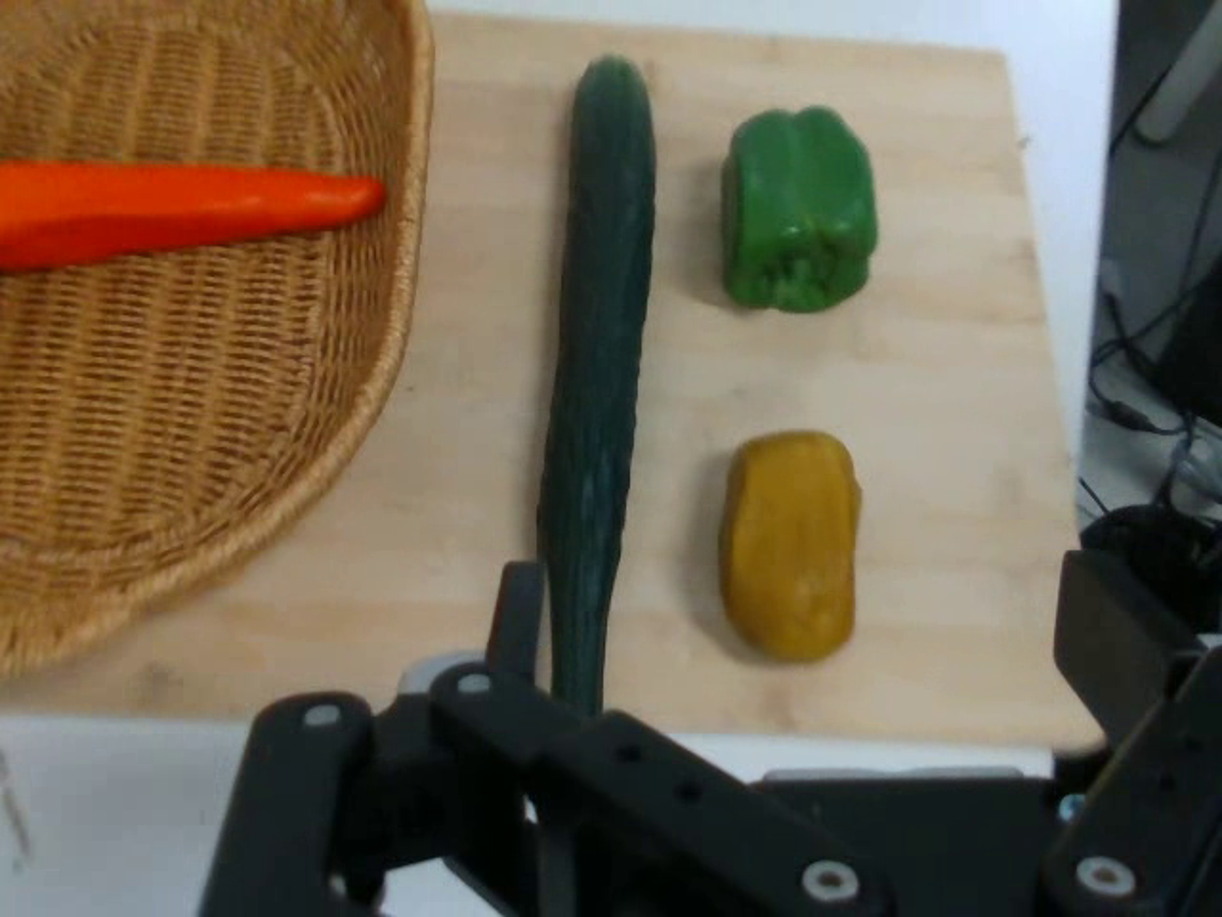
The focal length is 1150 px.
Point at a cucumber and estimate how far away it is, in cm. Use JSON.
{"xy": [608, 234], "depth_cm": 50.5}
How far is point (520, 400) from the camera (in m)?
0.507
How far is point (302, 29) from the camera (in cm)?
56.3
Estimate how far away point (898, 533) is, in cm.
49.8
